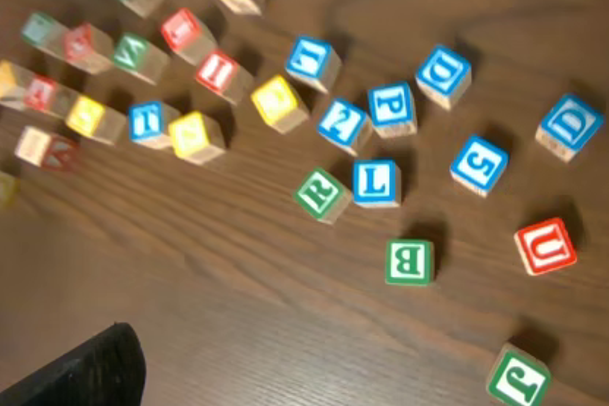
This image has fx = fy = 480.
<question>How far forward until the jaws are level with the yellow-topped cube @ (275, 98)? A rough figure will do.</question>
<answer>Roughly 11 inches ahead of the tips.</answer>
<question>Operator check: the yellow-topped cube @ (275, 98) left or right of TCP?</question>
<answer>Going by the photo, left.</answer>
